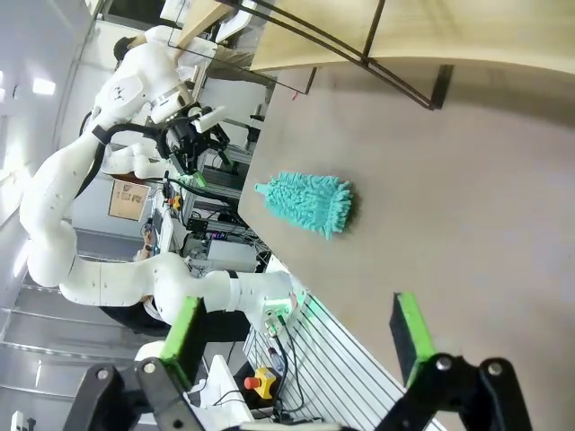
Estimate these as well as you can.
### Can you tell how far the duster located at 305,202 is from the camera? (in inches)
24.6

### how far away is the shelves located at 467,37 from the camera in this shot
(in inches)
9.3

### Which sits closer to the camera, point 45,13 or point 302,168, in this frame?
point 302,168

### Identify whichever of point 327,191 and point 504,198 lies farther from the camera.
point 327,191

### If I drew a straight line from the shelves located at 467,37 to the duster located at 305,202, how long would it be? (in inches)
17.0

